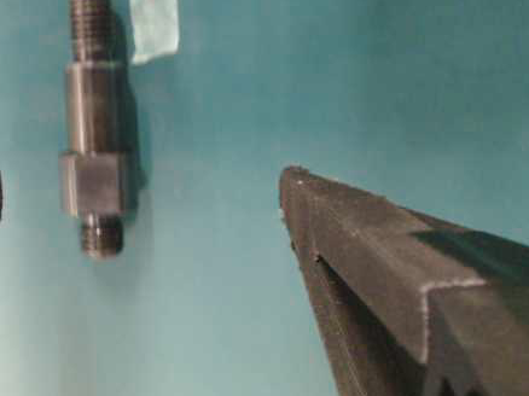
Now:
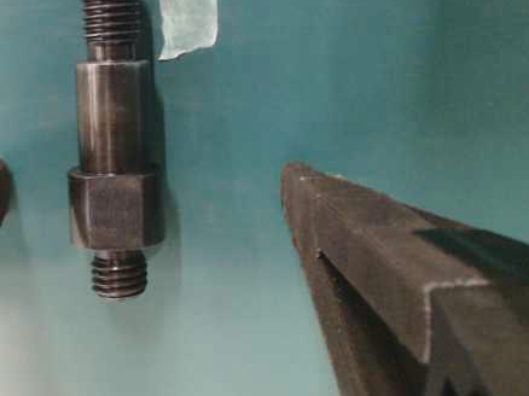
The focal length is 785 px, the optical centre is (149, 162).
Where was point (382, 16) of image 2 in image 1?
[311, 24]
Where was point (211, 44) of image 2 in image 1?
[174, 49]
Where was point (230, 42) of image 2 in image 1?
[189, 48]
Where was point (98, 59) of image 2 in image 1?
[82, 61]
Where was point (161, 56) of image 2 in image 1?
[133, 58]
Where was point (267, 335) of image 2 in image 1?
[225, 286]
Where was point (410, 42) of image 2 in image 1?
[335, 45]
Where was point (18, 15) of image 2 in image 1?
[17, 27]
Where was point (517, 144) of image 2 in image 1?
[426, 127]
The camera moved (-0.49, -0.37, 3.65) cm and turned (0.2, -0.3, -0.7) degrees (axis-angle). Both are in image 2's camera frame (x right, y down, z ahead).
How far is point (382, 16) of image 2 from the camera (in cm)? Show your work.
In image 1: (311, 24)
Lens distortion: small
With the camera's turn undone = (311, 24) rotated by (-0.2, 0.3, 0.7) degrees = (317, 29)
Parallax in x = 317 - 382 = -65 px
Pixels from centre = 317 - 149 = 168 px
Depth = (focal length · move right - pixels from centre · move ahead) / parallax = (785 · (-0.49) - 168 · 3.65) / (-65) = (-384.65 - 613.2) / (-65) = -997.85 / (-65) = 15.4 cm
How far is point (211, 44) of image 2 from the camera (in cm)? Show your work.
In image 1: (174, 49)
Lens distortion: small
With the camera's turn undone = (174, 49) rotated by (-0.2, 0.3, 0.7) degrees = (179, 52)
Parallax in x = 179 - 211 = -32 px
Pixels from centre = 179 - 149 = 30 px
Depth = (focal length · move right - pixels from centre · move ahead) / parallax = (785 · (-0.49) - 30 · 3.65) / (-32) = (-384.65 - 109.5) / (-32) = -494.15 / (-32) = 15.4 cm
